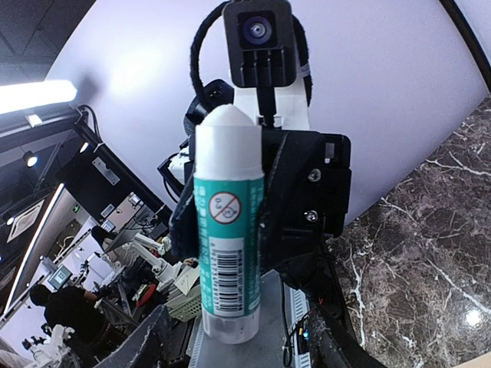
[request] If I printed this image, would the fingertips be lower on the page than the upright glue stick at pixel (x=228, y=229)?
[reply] yes
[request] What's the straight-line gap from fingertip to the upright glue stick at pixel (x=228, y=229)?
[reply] roughly 0.041 m
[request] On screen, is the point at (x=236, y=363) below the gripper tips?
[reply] yes
